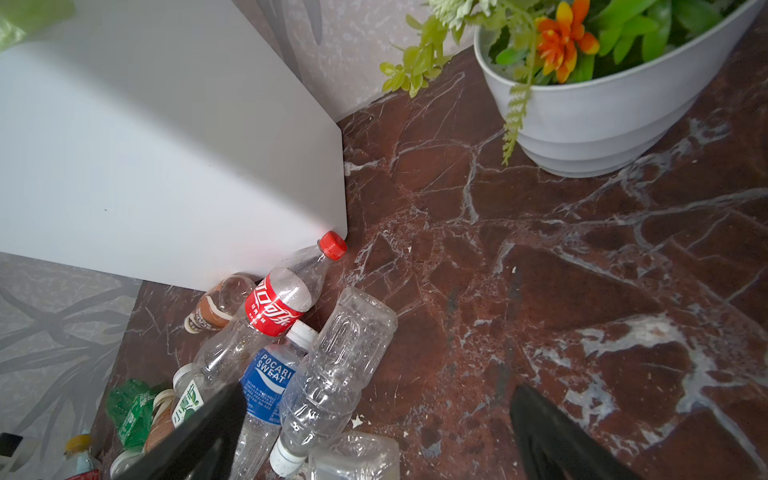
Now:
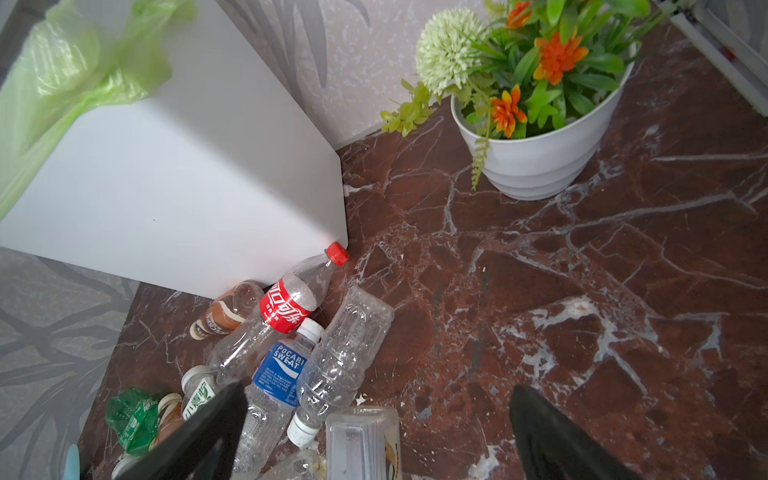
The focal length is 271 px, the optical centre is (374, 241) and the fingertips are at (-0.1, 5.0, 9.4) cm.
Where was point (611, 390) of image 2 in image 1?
[705, 457]
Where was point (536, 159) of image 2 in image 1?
[603, 115]
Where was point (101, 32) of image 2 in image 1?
out of view
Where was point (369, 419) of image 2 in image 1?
[356, 466]
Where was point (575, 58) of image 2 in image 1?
out of view
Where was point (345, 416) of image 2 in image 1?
[330, 455]
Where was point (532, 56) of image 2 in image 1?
out of view
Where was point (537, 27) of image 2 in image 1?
out of view
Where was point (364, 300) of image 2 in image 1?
[358, 307]
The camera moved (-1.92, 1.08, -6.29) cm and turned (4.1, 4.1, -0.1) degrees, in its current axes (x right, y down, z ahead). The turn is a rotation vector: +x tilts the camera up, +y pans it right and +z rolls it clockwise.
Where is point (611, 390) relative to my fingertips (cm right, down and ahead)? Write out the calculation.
In image 1: (705, 457)
Lens distortion: small
With the camera's turn undone = (705, 457) rotated by (-4.1, -4.1, 0.1) degrees = (677, 471)
Disparity in y = 471 - 390 = 81 px
Pixels from centre = 471 - 241 = 230 px
Depth = (focal length * move down - pixels from centre * move ahead) / disparity = (271 * 1.08 - 230 * (-6.29)) / 81 = (292.68 - (-1446.7)) / 81 = 1739.38 / 81 = 21.5 cm
Right of the camera ~ 19.0 cm
Down from the camera ~ 11.0 cm
From the fingertips = (right, down, depth) - fingertips = (19.0, 11.0, 21.5) - (-0.1, 5.0, 9.4) = (19.1, 6.0, 12.1) cm
Between the fingers? no
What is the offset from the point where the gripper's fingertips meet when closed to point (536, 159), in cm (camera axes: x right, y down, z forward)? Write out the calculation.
In image 1: (603, 115)
Lens distortion: small
With the camera's turn undone = (603, 115) rotated by (-4.1, -4.1, 0.1) degrees = (566, 144)
Disparity in x = 566 - 536 = 30 px
Pixels from centre = 566 - 374 = 192 px
Depth = (focal length * move right - pixels from centre * move ahead) / disparity = (271 * (-1.92) - 192 * (-6.29)) / 30 = (-520.32 - (-1207.68)) / 30 = 687.36 / 30 = 22.9 cm
Right of the camera ~ 13.7 cm
Down from the camera ~ -6.6 cm
From the fingertips = (right, down, depth) - fingertips = (13.7, -6.6, 22.9) - (-0.1, 5.0, 9.4) = (13.8, -11.6, 13.5) cm
Between the fingers? no
